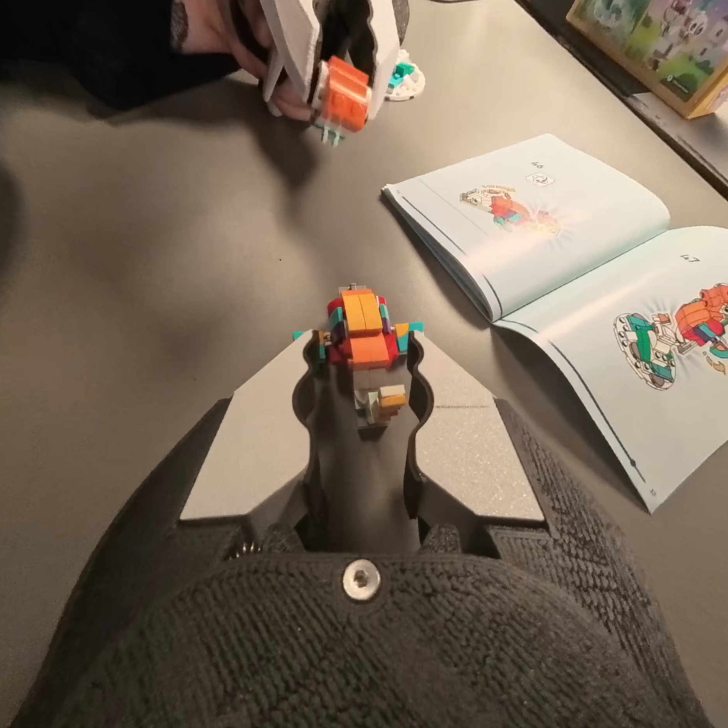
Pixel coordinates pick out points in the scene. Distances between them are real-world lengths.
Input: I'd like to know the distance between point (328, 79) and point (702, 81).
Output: Approximately 39 cm.
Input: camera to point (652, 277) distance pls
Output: Approximately 19 cm.
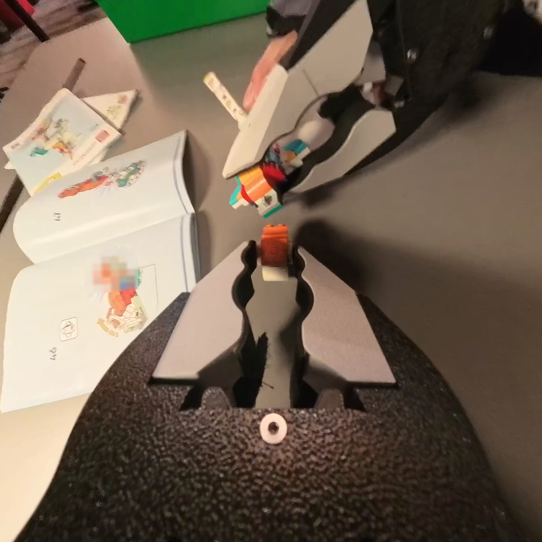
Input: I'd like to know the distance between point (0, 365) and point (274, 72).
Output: Approximately 30 cm.
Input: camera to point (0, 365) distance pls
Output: Approximately 19 cm.
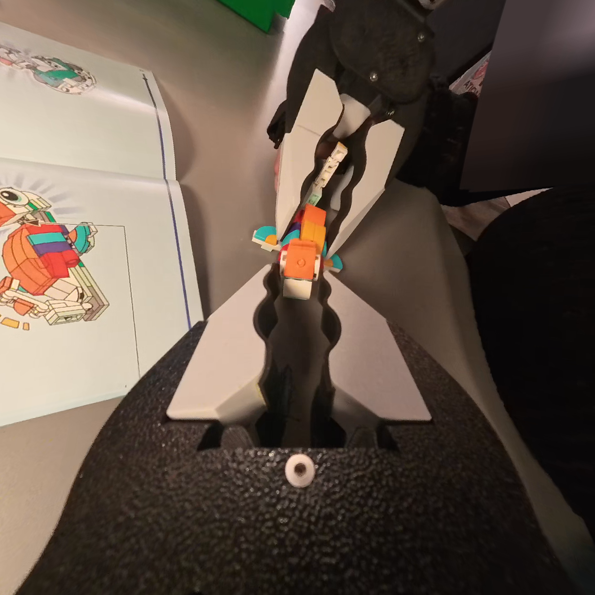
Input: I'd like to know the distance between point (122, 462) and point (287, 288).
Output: Approximately 10 cm.
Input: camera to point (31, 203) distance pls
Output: Approximately 11 cm.
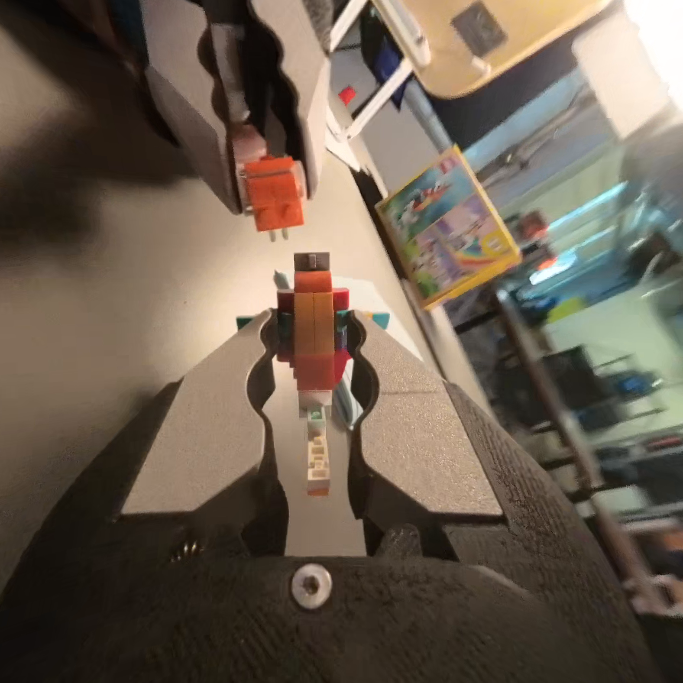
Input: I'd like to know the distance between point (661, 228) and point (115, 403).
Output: Approximately 675 cm.
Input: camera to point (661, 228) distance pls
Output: Approximately 506 cm.
